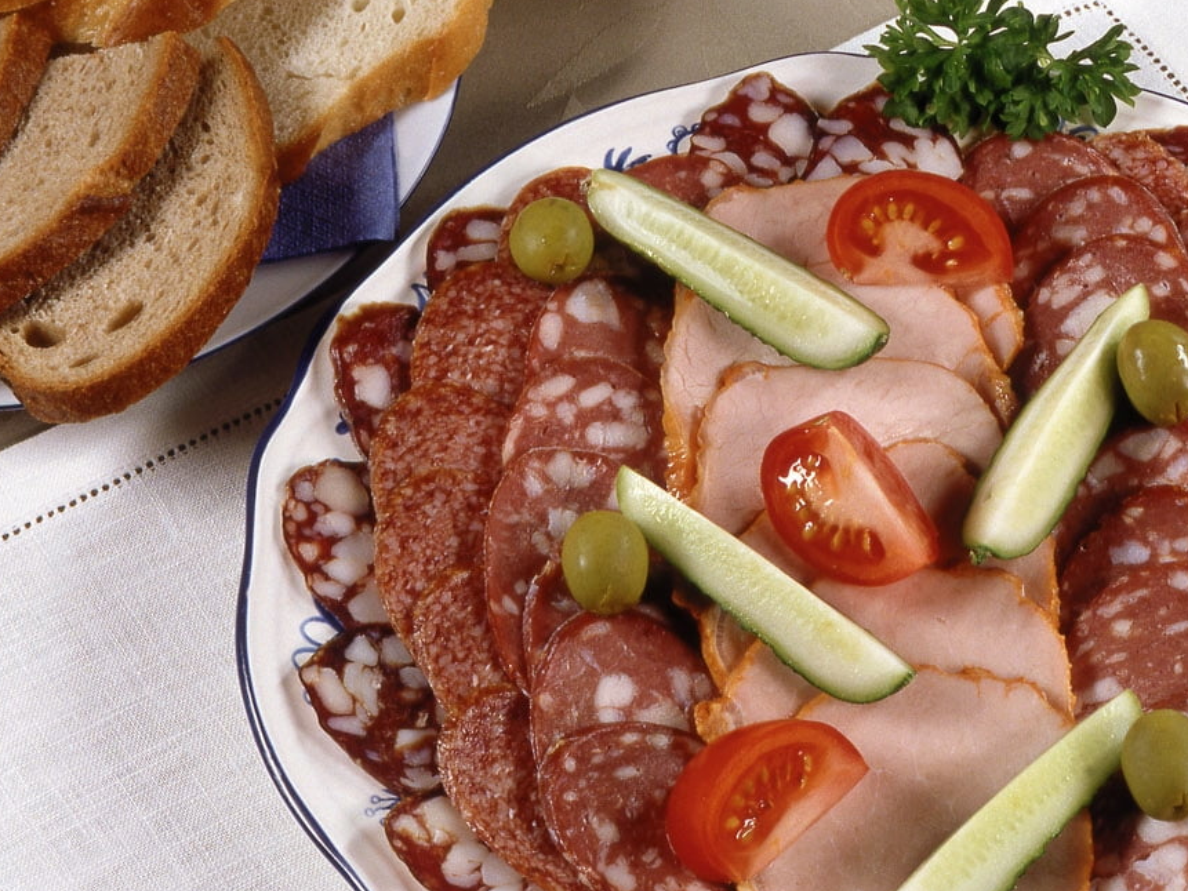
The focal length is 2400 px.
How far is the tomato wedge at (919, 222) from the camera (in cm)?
54.4
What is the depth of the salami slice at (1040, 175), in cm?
57.1
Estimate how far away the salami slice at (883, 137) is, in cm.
57.8
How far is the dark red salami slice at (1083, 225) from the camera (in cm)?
55.4
